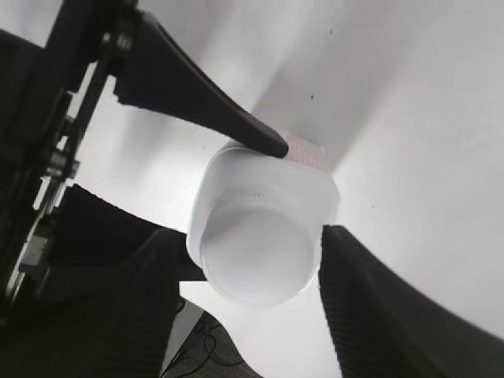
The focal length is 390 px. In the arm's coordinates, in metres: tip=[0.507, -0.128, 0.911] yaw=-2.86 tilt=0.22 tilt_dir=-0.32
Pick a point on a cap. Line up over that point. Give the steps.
Cap: pixel (256, 255)
Where the gripper would land: (254, 243)
Error right in the image ≈ 0.001 m
Error up in the image ≈ -0.004 m
Image right, in the arm's axes = (cos(yaw), sin(yaw)) = (cos(-2.86), sin(-2.86)) = (-0.961, -0.278)
Image up, in the arm's axes = (-sin(yaw), cos(yaw)) = (0.278, -0.961)
Move = error right × image right + error up × image up = 0.001 × (-0.961, -0.278) + (-0.004) × (0.278, -0.961) = (-0.002, 0.004) m
New position = tip + move = (0.507, -0.128) + (-0.002, 0.004) = (0.505, -0.124) m
Distance to move = √((-0.002)² + 0.004²) = 0.004 m
Lined up before moving (within 0.02 m)? 0.004 < 0.02, so yes
